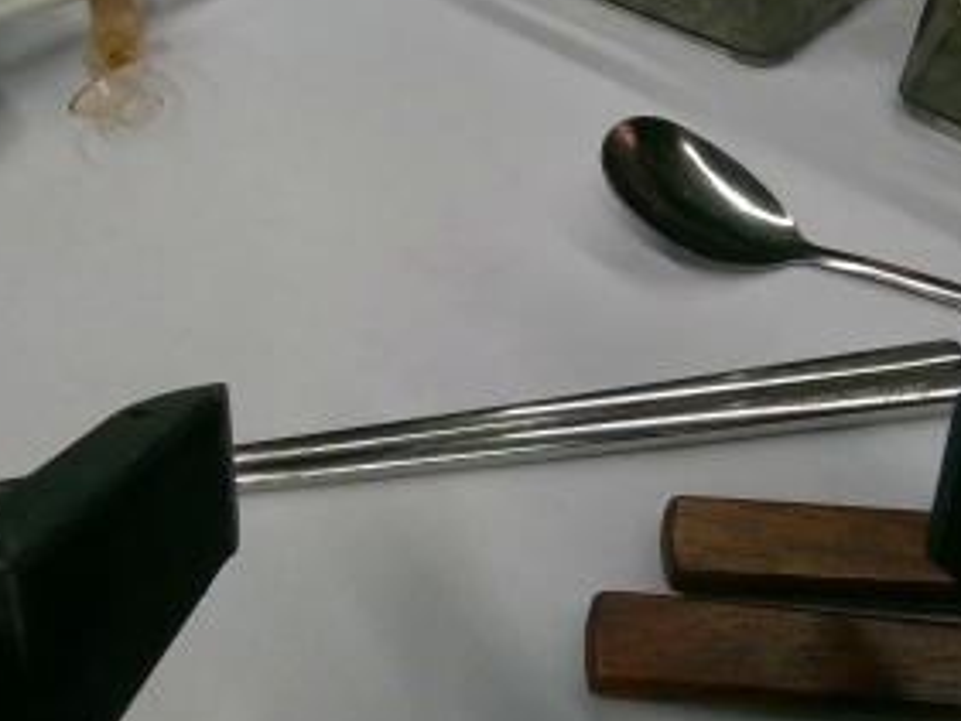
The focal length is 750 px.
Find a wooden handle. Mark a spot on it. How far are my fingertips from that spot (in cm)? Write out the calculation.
Where the fingertips would meet: at (564, 398), depth ≈ 11.2 cm
Wooden handle: at (880, 671), depth ≈ 10.5 cm
Ahead = object depth − fingertip depth = 10.5 − 11.2 = -0.7 cm
Right of the fingertips ≈ 4.4 cm
Down from the fingertips ≈ 3.8 cm
Straight-line distance = √(ahead² + right² + down²) = √((-0.7)² + 4.4² + 3.8²) = 5.9 cm
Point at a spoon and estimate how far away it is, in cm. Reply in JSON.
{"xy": [689, 193], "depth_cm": 16.7}
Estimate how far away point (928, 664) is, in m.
0.104
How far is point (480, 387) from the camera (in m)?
0.159
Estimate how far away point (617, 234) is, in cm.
18.1
